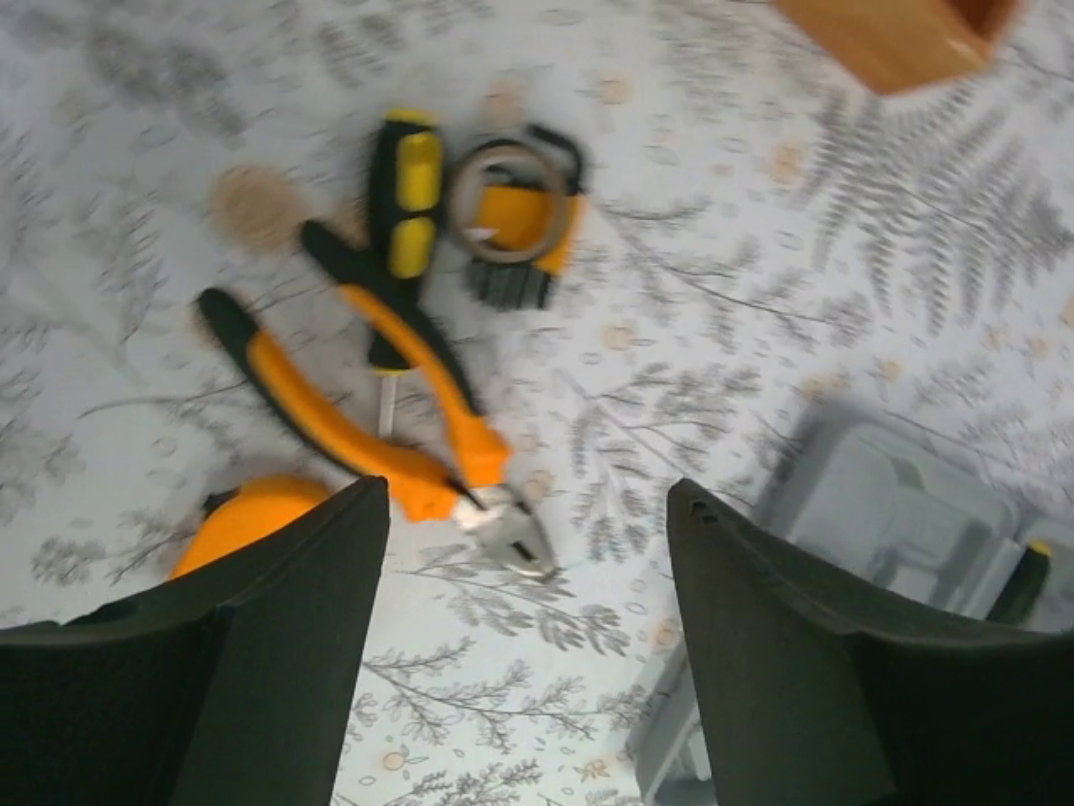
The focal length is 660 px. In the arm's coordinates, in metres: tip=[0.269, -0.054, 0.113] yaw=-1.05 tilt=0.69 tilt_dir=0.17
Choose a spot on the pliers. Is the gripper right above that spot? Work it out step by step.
Pliers: at (331, 429)
Going straight down, the gripper lands at: (468, 418)
Offset right in the picture ≈ -0.043 m
Offset up in the picture ≈ -0.001 m
Picture right, in the arm's axes = (cos(yaw), sin(yaw)) = (cos(-1.05), sin(-1.05)) = (0.498, -0.867)
Picture up, in the arm's axes = (-sin(yaw), cos(yaw)) = (0.867, 0.498)
Move = offset right × picture right + offset up × picture up = -0.043 × (0.498, -0.867) + (-0.001) × (0.867, 0.498) = (-0.022, 0.037) m
Goal = tip + move = (0.269, -0.054) + (-0.022, 0.037) = (0.247, -0.017) m
Distance to move = √((-0.022)² + 0.037²) = 0.043 m
Lined up (within 0.02 m)? 0.043 ≥ 0.02, so no
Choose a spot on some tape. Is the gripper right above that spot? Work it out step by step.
Tape: at (250, 512)
Going straight down, the gripper lands at: (468, 418)
Offset right in the picture ≈ -0.072 m
Offset up in the picture ≈ -0.030 m
Picture right, in the arm's axes = (cos(yaw), sin(yaw)) = (cos(-1.05), sin(-1.05)) = (0.498, -0.867)
Picture up, in the arm's axes = (-sin(yaw), cos(yaw)) = (0.867, 0.498)
Move = offset right × picture right + offset up × picture up = -0.072 × (0.498, -0.867) + (-0.030) × (0.867, 0.498) = (-0.062, 0.047) m
Goal = tip + move = (0.269, -0.054) + (-0.062, 0.047) = (0.207, -0.007) m
Distance to move = √((-0.062)² + 0.047²) = 0.078 m
Lined up (within 0.02 m)? 0.078 ≥ 0.02, so no
